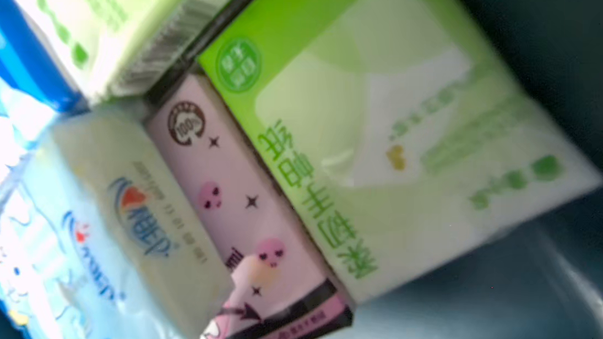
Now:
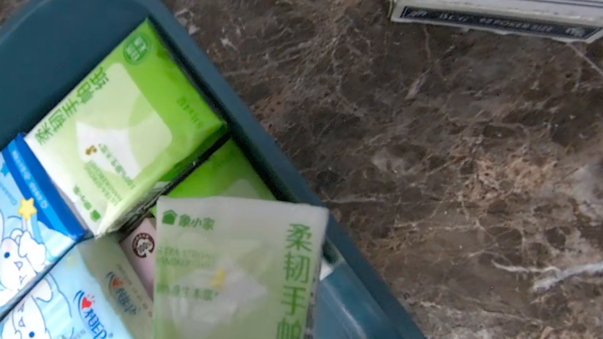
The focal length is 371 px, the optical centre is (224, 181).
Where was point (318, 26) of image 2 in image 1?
out of view
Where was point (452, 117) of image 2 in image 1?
out of view
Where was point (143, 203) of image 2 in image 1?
[182, 42]
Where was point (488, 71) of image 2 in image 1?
out of view
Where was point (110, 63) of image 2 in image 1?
out of view
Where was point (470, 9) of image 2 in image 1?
out of view
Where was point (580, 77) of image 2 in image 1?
out of view
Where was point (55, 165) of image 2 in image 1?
out of view
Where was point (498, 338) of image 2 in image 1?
out of view
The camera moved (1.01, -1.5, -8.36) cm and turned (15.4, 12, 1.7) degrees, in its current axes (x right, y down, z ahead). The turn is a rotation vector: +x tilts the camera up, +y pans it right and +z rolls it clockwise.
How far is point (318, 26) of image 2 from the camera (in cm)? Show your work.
Same point in image 1: out of view, so can't triangulate
Depth by eye ≈ 19.8 cm
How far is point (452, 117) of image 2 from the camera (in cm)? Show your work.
Same point in image 1: out of view, so can't triangulate
Depth by eye ≈ 18.0 cm
